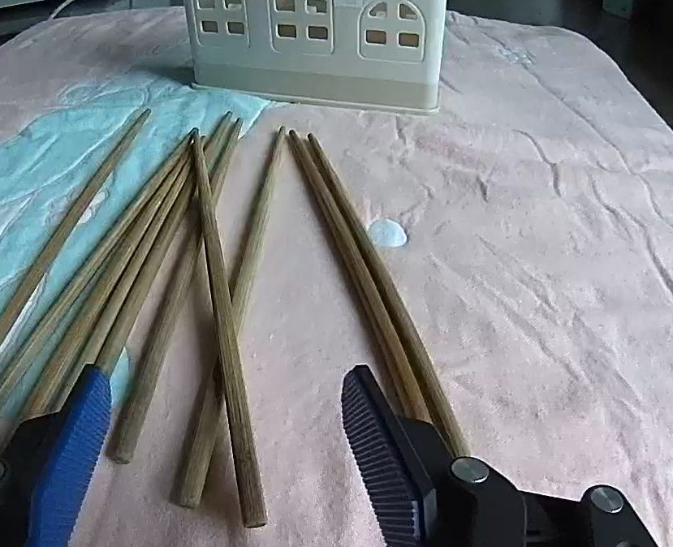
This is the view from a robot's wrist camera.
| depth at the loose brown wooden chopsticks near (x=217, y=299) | 0.20 meters. |
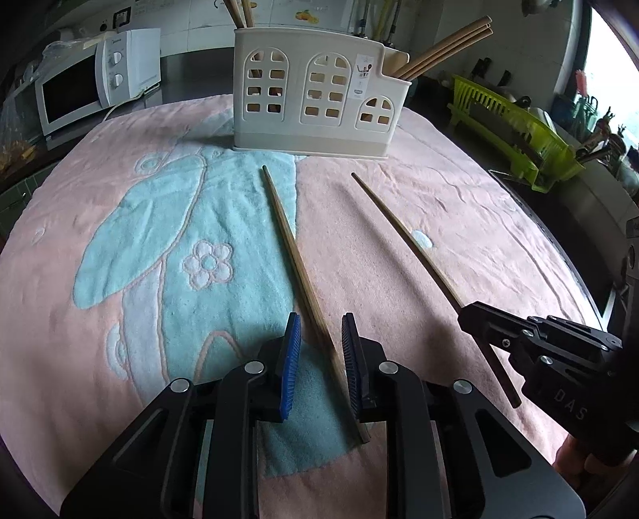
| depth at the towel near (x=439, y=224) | 0.22 meters. |
